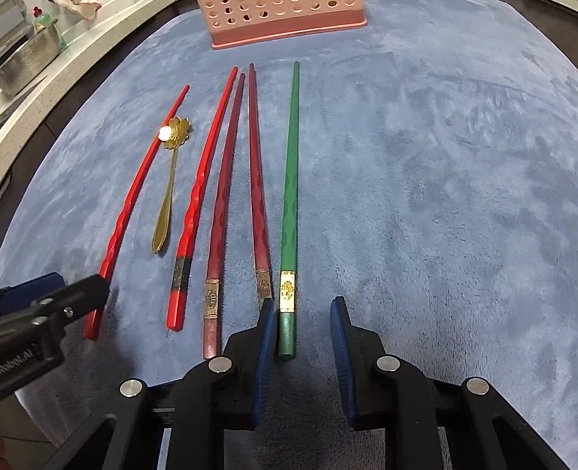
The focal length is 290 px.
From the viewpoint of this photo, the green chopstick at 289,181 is 6.6 inches away.
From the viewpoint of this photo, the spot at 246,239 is 6.2 inches away.
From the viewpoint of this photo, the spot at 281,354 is 4.8 inches away.
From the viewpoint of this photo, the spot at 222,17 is 10.3 inches away.
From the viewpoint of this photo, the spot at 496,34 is 9.0 inches away.
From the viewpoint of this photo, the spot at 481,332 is 4.2 inches away.
